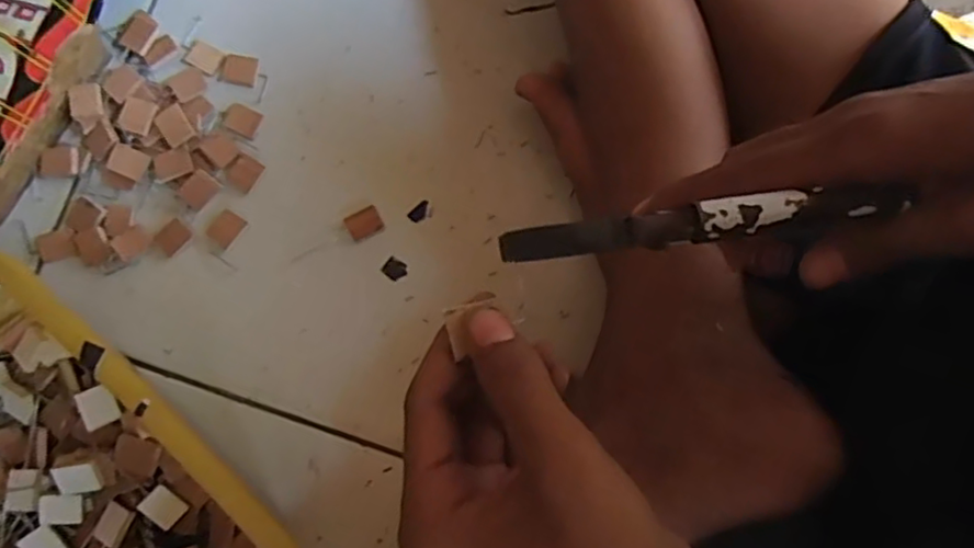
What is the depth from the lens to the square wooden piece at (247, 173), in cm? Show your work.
Opposite edges: (253, 158), (234, 187)
Actual span across the view ≈ 2.5 cm
Apparent span = √((253 − 234)² + (187 − 158)²) = 35 px
Focal length ≈ 690 px
Depth = focal length × actual span ÷ apparent span = 690 × 2.5 ÷ 35 = 49.3 cm
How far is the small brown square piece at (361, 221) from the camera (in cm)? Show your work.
Opposite edges: (347, 232), (380, 215)
Actual span across the view ≈ 2.6 cm
Apparent span = √((380 − 347)² + (232 − 215)²) = 37 px
Depth = focal length × actual span ÷ apparent span = 690 × 2.6 ÷ 37 = 48.5 cm
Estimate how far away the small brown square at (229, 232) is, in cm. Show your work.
Opposite edges: (237, 214), (213, 242)
Actual span across the view ≈ 2.6 cm
Apparent span = √((237 − 213)² + (242 − 214)²) = 37 px
Depth = focal length × actual span ÷ apparent span = 690 × 2.6 ÷ 37 = 48.5 cm
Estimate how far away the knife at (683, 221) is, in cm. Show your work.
Opposite edges: (498, 239), (909, 203)
Actual span across the view ≈ 15.4 cm
Apparent span = √((909 − 498)² + (239 − 203)²) = 413 px
Depth = focal length × actual span ÷ apparent span = 690 × 15.4 ÷ 413 = 25.7 cm
